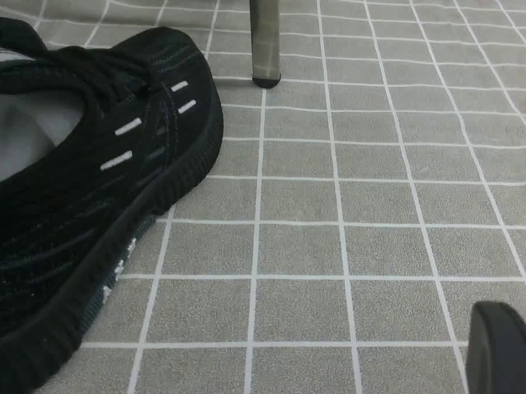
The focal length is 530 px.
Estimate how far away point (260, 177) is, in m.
0.346
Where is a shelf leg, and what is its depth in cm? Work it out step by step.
Position in the image: (264, 41)
Edges: (251, 44), (280, 44)
Apparent size = 280 − 251 = 29 px
Physical size ≈ 2.2 cm
Distance = focal length × physical size ÷ apparent size = 530 × 2.2 ÷ 29 = 40.2 cm
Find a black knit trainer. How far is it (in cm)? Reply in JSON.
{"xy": [54, 204], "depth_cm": 25.2}
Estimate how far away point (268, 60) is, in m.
0.416
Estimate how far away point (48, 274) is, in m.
0.245
